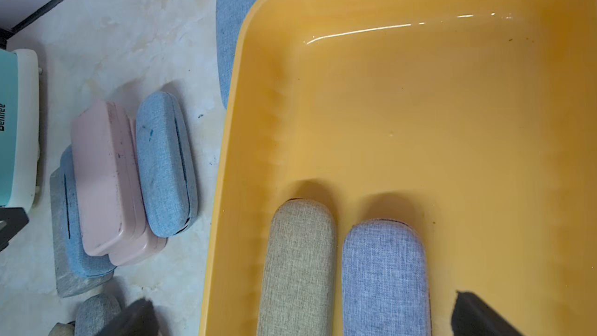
Question: How wide do my fingers need to spread to hold the blue case located at (168, 185)? Roughly is fine.
Answer: The span of the blue case located at (168, 185) from edge to edge is 6 centimeters.

Question: Using depth, how far is the pink case located at (106, 171) from the blue case located at (168, 185)? Roughly is fine.
Answer: From the pink case located at (106, 171) to the blue case located at (168, 185) it is 8 centimeters.

Question: Give me a length estimate for the pink case located at (106, 171). Roughly is fine.
Answer: Tip to tip, the pink case located at (106, 171) measures about 17 centimeters.

Question: How long is the blue case located at (168, 185) in actual size? Roughly is fine.
Answer: The longest measurement of the blue case located at (168, 185) is around 16 centimeters.

